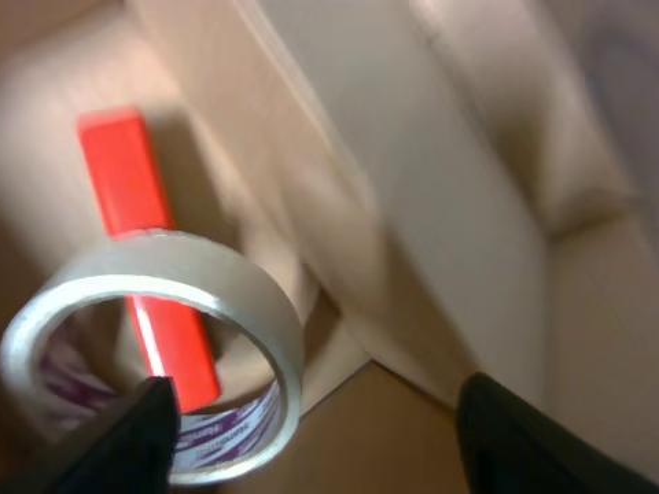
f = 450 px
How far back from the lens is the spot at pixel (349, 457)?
164 millimetres
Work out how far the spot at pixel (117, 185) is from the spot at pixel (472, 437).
133 millimetres
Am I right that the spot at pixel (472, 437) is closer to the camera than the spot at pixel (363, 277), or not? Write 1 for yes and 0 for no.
1
